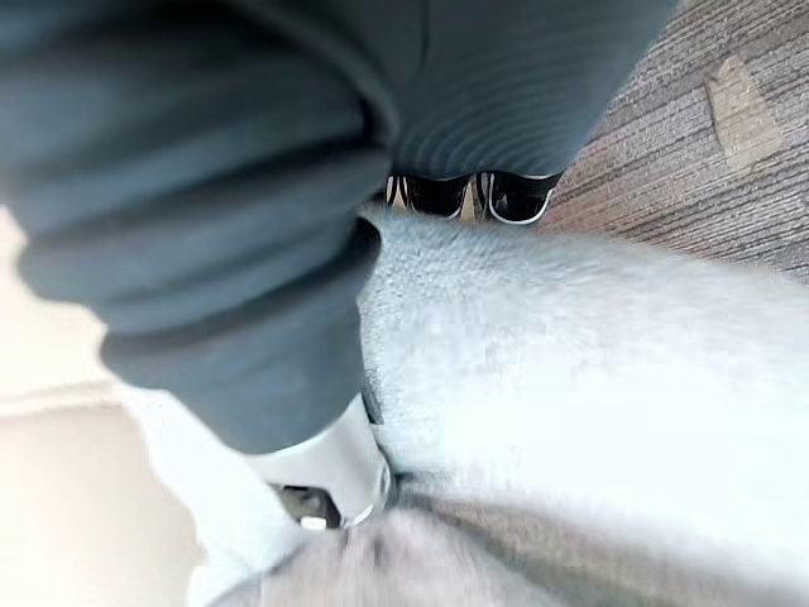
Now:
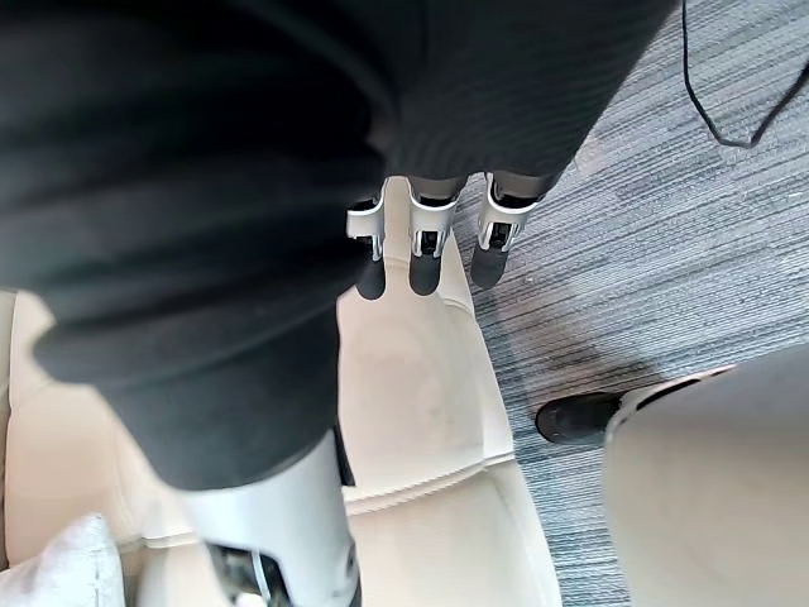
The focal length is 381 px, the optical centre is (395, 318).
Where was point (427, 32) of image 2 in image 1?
on the gripper
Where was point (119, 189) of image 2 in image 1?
on the gripper
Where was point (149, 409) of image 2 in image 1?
on the gripper
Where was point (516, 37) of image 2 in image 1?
on the gripper
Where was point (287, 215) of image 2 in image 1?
on the gripper
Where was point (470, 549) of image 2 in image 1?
out of view
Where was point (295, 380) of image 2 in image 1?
on the gripper
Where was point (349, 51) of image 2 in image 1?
on the gripper
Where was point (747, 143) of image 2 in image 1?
out of view
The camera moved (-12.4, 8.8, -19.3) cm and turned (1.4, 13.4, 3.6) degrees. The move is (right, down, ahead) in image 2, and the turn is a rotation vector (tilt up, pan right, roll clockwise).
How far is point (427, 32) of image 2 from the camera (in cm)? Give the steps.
In image 1: it moves with the camera, so can't triangulate
Estimated depth ≈ 5.4 cm
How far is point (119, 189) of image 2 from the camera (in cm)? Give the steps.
In image 1: it moves with the camera, so can't triangulate
Estimated depth ≈ 4.4 cm
